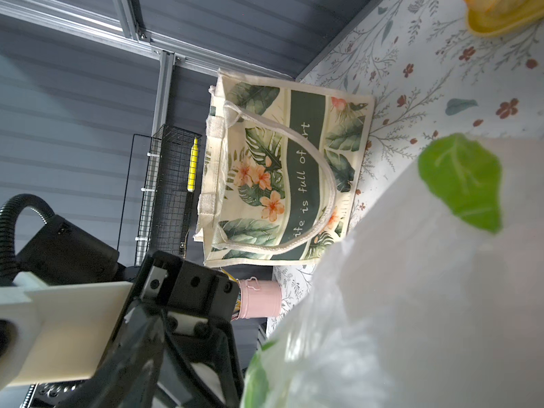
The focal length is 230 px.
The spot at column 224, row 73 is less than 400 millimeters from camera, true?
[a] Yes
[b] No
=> a
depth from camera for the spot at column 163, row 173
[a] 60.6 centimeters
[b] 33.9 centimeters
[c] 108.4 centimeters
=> a
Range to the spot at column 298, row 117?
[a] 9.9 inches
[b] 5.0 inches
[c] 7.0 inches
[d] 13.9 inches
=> d
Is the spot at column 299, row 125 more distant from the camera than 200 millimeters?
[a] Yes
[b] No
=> a
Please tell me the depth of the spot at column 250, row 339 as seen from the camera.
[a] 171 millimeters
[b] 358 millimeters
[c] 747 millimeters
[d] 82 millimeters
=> c
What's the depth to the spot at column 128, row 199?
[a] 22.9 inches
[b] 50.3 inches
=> a
